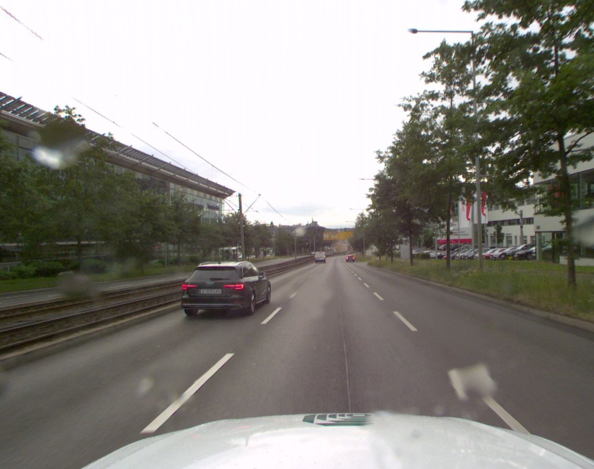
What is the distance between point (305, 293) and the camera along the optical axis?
1714 centimetres

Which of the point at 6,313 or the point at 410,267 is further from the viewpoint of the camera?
the point at 410,267

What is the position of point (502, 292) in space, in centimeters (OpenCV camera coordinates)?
(662, 184, 1288)

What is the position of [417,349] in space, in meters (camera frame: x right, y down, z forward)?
(1.96, 1.82, 6.52)

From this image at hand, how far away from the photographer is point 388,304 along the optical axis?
12717 millimetres

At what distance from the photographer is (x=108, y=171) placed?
3945 centimetres

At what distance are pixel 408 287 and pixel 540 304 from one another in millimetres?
9140

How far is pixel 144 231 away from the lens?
49129mm

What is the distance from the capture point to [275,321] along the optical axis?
9.86 metres

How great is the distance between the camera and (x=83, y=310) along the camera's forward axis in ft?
45.3

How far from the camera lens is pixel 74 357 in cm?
681

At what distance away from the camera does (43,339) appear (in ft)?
28.2

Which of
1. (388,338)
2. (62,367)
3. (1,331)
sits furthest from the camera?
(1,331)

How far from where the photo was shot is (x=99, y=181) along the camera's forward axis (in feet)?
133

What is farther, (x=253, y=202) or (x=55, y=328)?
(x=253, y=202)

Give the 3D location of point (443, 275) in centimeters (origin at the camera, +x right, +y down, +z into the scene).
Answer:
(778, 216, 2148)

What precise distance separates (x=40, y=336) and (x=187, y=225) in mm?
53565

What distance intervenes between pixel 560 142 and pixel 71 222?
33813mm

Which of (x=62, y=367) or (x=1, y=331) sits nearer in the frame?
(x=62, y=367)

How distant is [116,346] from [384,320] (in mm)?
5589

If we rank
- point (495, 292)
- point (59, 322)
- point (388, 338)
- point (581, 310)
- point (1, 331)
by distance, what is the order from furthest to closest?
point (495, 292), point (59, 322), point (1, 331), point (581, 310), point (388, 338)

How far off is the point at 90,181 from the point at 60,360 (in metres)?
33.3

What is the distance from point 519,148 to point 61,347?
11.0 m
